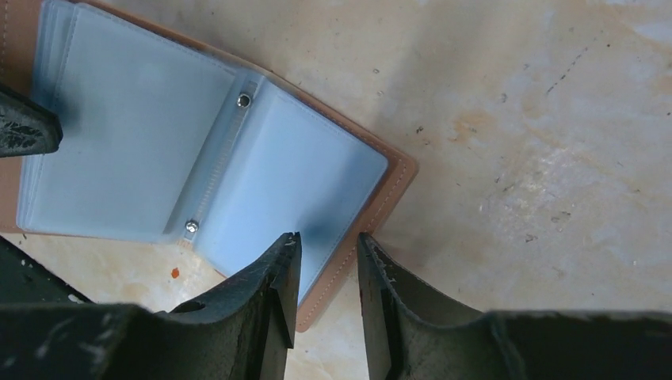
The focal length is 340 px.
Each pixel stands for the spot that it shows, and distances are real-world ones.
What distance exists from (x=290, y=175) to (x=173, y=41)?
68 millimetres

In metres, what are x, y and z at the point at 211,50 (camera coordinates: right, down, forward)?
(-0.053, -0.060, 0.145)

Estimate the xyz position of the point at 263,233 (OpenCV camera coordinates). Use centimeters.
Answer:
(-3.5, 2.0, 16.4)

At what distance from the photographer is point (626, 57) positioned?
0.109 meters

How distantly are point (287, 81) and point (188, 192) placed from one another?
0.231 ft

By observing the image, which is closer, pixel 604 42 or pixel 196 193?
pixel 604 42

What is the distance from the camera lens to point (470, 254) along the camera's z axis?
0.142 metres

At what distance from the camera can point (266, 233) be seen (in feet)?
0.537

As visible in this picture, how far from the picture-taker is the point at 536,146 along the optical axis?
12.4 cm

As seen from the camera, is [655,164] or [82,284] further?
[82,284]

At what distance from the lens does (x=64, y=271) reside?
0.743 ft

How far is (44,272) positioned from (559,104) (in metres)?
0.313

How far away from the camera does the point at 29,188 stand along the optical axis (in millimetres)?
125

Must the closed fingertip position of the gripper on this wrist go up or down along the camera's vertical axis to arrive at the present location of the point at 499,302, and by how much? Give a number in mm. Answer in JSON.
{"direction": "down", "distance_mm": 26}

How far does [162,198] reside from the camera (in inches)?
6.14

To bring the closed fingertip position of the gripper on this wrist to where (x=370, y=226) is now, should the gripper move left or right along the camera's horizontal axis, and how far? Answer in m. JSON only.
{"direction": "right", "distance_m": 0.019}

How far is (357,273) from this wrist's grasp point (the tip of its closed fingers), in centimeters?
2.4

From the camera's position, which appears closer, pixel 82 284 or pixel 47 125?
pixel 47 125

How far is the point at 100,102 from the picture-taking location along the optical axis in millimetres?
122

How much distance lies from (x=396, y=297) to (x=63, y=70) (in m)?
0.127

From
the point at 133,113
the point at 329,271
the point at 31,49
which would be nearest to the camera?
the point at 31,49

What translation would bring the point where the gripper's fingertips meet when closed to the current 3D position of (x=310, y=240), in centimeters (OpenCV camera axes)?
(-0.8, 0.2, 0.9)

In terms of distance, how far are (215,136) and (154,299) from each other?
0.395ft

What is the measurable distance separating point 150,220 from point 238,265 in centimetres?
4.7

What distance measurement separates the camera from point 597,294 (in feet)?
0.429

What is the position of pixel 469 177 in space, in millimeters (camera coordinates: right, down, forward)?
(52, -6, 134)

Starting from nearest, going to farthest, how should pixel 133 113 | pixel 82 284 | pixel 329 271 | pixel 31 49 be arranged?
1. pixel 31 49
2. pixel 133 113
3. pixel 329 271
4. pixel 82 284
